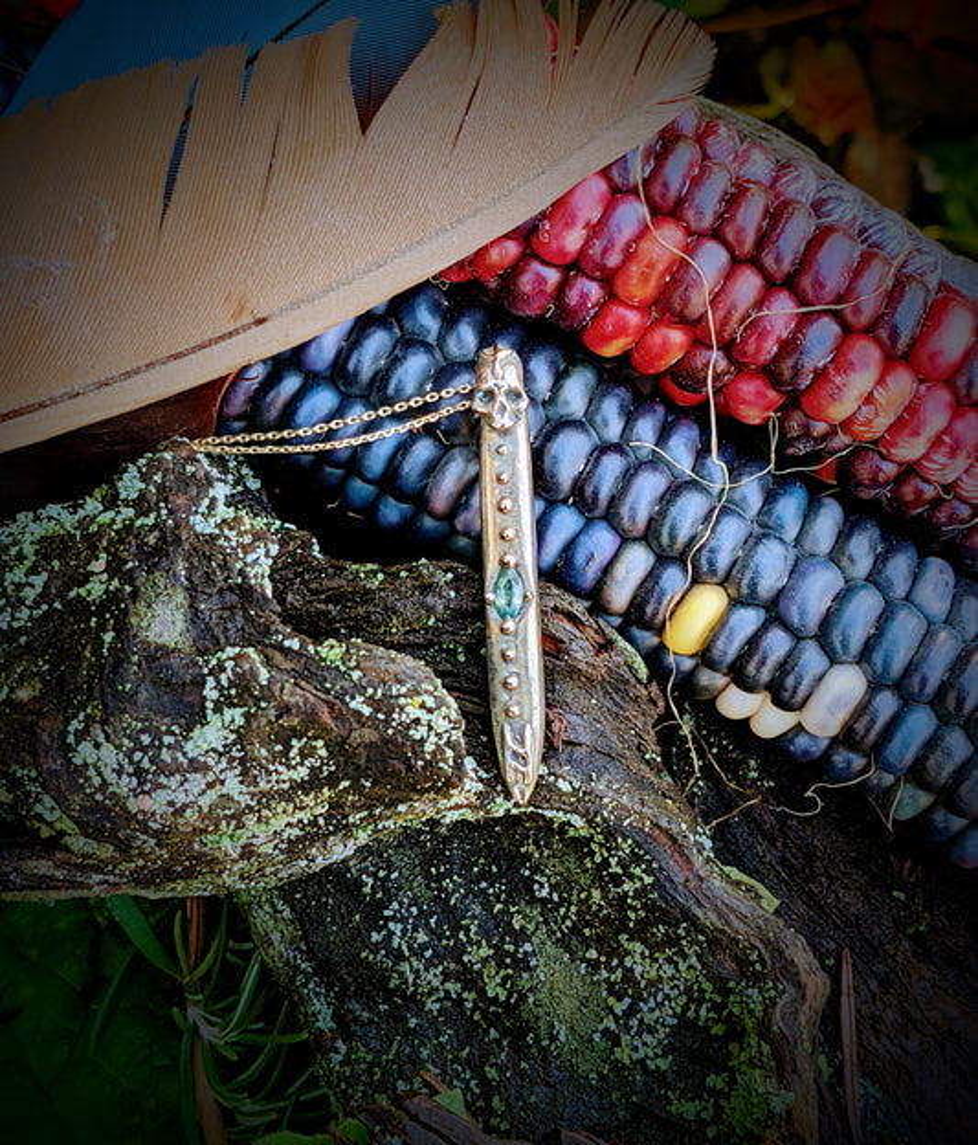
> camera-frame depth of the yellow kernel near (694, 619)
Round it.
Approximately 15 centimeters.
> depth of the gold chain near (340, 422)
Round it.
Approximately 14 centimeters.
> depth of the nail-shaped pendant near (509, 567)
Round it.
Approximately 14 centimeters.
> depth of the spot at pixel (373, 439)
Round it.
Approximately 15 centimeters.
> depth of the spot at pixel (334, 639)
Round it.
Approximately 14 centimeters.
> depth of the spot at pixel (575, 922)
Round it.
Approximately 14 centimeters.
